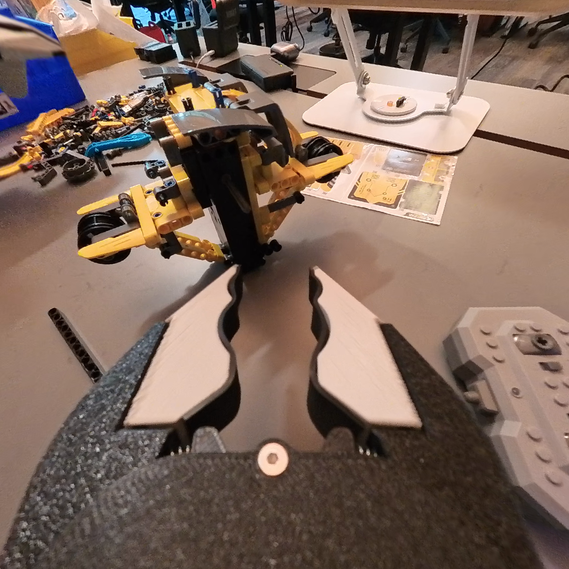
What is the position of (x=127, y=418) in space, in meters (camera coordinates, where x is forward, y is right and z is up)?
(0.061, -0.038, -0.033)

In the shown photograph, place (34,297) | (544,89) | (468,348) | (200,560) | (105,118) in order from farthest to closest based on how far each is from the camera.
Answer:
(544,89) → (105,118) → (34,297) → (468,348) → (200,560)

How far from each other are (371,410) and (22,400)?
0.784 feet

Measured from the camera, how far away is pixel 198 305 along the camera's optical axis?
0.10 meters

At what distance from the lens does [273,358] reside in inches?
7.21

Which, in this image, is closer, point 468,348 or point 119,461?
point 119,461

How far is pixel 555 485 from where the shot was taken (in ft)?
0.35

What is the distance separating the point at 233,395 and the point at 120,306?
0.638 feet

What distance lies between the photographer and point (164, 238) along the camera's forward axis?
186mm

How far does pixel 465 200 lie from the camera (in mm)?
270

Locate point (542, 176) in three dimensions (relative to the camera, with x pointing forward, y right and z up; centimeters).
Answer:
(28.4, 26.9, 11.1)

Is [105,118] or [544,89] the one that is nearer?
[105,118]

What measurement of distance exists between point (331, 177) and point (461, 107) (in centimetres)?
30.4

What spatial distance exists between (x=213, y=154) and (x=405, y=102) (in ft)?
1.18

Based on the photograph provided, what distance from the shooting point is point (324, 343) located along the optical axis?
0.10 meters

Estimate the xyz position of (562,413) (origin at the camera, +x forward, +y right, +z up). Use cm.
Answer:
(12.1, 12.8, -6.0)

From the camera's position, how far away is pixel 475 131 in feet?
1.14

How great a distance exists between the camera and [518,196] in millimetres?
267

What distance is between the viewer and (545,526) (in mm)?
124

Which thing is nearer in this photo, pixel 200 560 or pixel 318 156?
pixel 200 560

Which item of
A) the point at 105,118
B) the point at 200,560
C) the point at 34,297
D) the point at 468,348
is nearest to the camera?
the point at 200,560

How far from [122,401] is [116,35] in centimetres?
95.8

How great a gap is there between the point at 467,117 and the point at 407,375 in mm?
432
